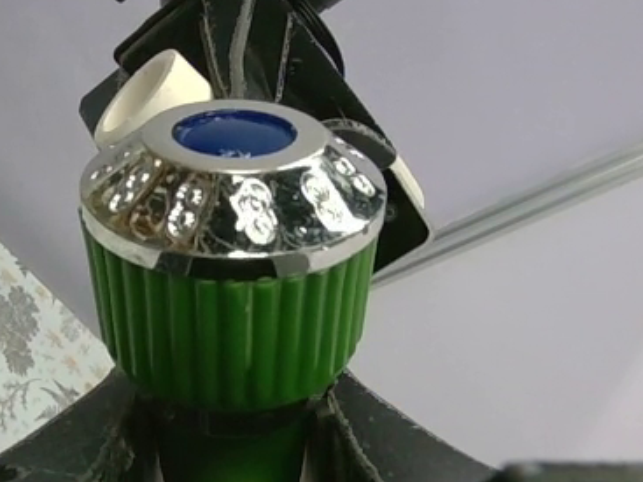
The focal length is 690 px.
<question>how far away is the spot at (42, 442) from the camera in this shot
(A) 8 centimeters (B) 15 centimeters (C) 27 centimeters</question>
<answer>(A) 8 centimeters</answer>
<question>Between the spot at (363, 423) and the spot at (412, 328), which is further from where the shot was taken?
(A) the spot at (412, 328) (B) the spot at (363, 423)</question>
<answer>(A) the spot at (412, 328)</answer>
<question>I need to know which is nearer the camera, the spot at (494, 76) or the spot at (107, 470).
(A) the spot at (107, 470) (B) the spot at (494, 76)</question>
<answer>(A) the spot at (107, 470)</answer>
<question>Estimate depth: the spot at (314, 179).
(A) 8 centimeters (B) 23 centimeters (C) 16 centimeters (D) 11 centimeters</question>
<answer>(A) 8 centimeters</answer>
